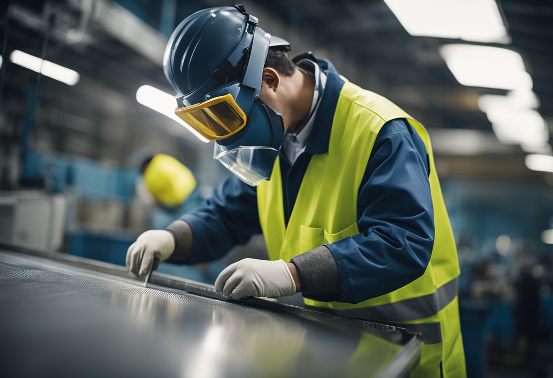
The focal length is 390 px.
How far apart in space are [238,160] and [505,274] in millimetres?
9360

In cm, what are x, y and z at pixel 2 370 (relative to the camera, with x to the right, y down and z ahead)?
(-36, 24, 52)

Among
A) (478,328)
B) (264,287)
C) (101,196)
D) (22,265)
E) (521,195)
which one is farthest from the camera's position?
(521,195)

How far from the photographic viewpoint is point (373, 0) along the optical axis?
410cm

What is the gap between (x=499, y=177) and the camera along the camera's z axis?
10562mm

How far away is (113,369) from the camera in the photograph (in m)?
0.55

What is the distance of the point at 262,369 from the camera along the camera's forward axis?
1.99 ft

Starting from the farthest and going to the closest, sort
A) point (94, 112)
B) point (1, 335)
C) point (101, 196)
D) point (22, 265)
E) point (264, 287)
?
1. point (94, 112)
2. point (101, 196)
3. point (22, 265)
4. point (264, 287)
5. point (1, 335)

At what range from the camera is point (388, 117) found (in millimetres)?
1115

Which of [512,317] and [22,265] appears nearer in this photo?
[22,265]

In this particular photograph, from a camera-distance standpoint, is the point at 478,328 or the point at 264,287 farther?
the point at 478,328

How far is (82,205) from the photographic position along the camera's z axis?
529cm

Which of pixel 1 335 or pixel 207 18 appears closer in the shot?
pixel 1 335

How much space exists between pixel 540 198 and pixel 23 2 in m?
13.3

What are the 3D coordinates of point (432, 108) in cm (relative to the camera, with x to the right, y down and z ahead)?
(296, -153, 750)

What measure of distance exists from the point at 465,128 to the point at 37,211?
9.08m

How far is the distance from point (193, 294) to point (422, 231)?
0.67m

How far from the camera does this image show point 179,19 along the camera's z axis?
503 cm

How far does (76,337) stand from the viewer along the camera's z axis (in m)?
0.65

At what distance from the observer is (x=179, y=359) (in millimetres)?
612

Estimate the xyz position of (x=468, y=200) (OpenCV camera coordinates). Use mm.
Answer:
(6373, 370, 13117)

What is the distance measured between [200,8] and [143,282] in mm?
4220

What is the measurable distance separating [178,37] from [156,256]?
71 centimetres
